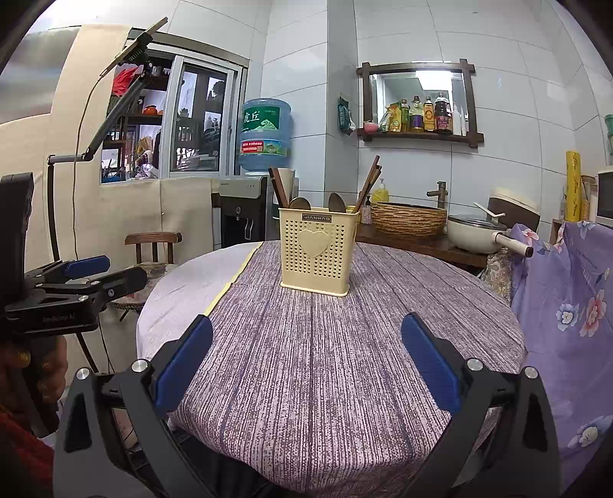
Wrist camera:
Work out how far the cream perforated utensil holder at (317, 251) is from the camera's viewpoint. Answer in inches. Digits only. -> 16.6
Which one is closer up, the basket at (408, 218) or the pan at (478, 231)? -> pan
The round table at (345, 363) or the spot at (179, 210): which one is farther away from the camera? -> spot at (179, 210)
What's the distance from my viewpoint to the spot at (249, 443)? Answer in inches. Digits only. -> 5.6
